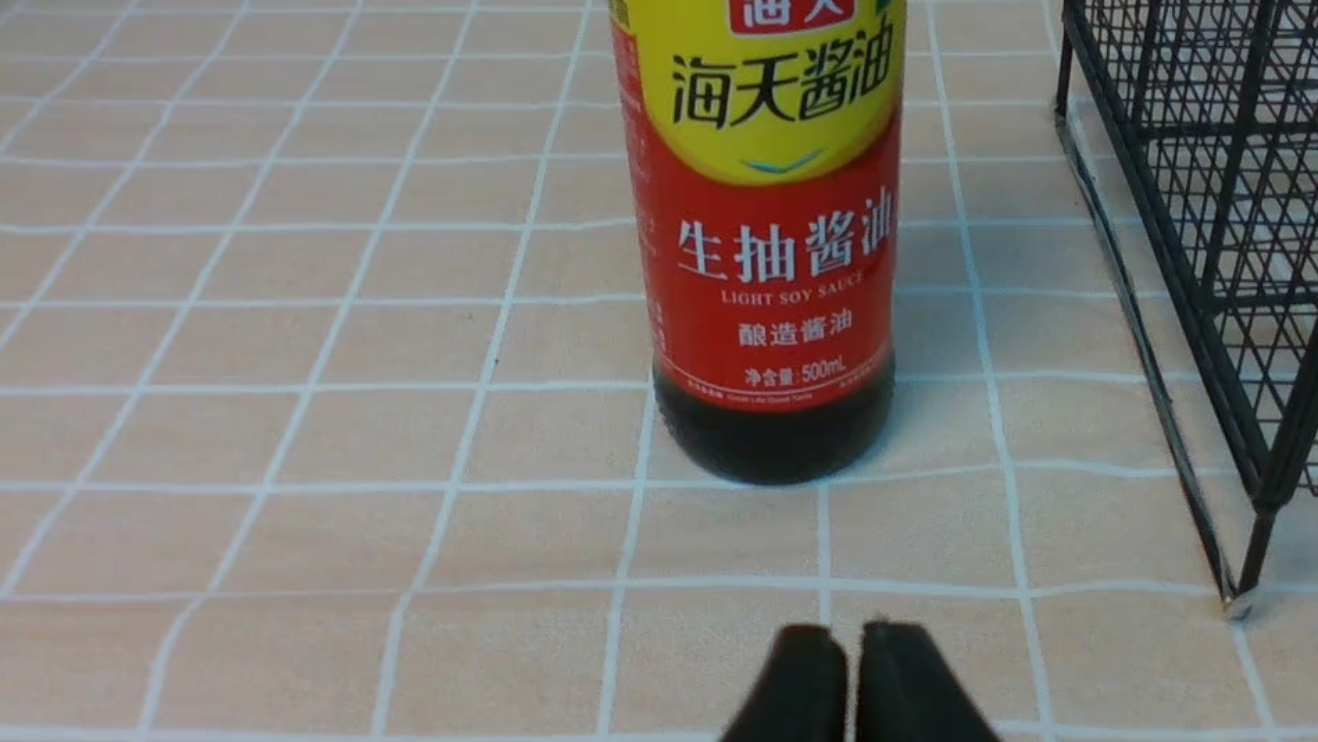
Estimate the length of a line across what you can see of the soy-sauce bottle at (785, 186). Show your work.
True size ≈ 5.9 cm
Edge pixels: (634, 186), (897, 186)
Size in pixels = 897 - 634 = 263 px
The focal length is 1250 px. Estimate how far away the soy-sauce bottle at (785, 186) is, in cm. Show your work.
Depth = focal length × true size / size in pixels = 1250 × 5.9 / 263 = 28.0 cm
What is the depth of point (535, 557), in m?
0.306
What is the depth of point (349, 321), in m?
0.374
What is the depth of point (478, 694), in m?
0.276
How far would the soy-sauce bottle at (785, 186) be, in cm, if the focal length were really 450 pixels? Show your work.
Depth = focal length × true size / size in pixels = 450 × 5.9 / 263 = 10.1 cm
